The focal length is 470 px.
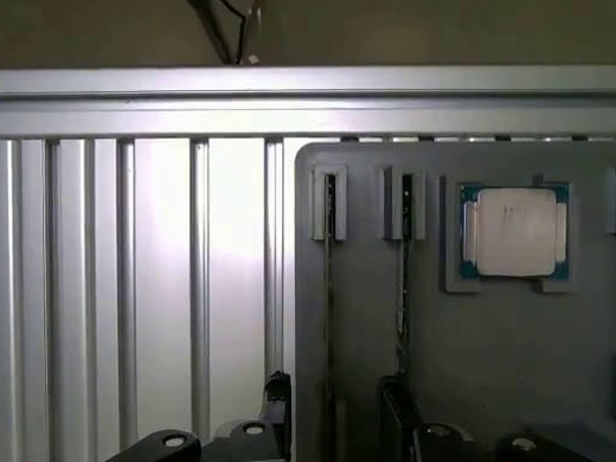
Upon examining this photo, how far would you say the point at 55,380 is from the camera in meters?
0.241

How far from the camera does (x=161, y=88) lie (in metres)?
0.243

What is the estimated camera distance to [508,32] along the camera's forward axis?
3.672 feet

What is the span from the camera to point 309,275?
0.772ft

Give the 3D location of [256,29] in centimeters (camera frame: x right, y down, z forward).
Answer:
(-12.1, -47.1, 109.6)

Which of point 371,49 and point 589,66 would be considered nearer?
point 589,66

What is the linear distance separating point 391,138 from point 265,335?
12.3cm

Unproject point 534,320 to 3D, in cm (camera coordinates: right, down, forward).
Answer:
(11.4, 4.5, 23.7)

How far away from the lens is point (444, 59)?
111.4 centimetres

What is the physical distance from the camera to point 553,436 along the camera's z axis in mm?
225

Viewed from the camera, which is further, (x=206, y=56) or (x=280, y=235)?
(x=206, y=56)

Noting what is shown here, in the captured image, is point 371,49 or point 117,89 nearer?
point 117,89

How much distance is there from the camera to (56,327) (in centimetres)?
24.1

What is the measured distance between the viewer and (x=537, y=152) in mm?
239

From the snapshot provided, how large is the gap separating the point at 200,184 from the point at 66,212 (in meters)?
0.073

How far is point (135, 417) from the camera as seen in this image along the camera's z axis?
0.241 m

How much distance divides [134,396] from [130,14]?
3.614ft

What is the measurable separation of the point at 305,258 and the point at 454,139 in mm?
99

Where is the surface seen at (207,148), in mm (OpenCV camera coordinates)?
(-53, -44, 247)

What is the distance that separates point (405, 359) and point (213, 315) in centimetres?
10.1

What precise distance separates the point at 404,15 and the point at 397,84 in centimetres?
98.2
